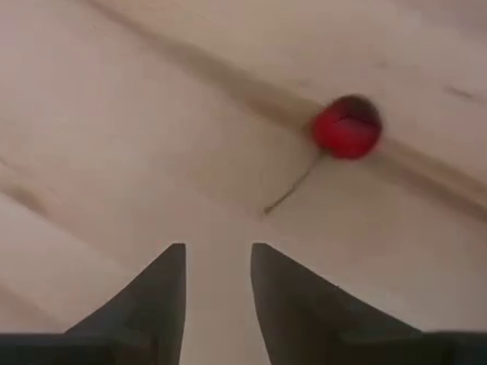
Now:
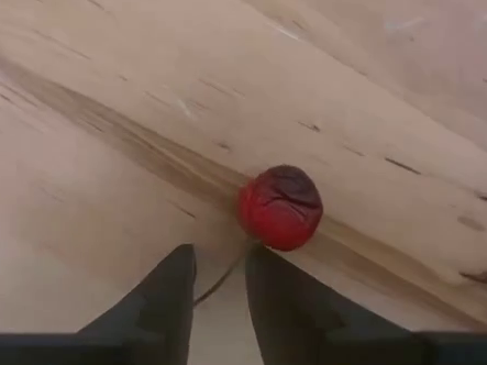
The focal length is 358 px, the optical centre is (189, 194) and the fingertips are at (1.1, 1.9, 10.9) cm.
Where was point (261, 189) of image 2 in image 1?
[330, 113]
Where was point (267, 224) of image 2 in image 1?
[334, 138]
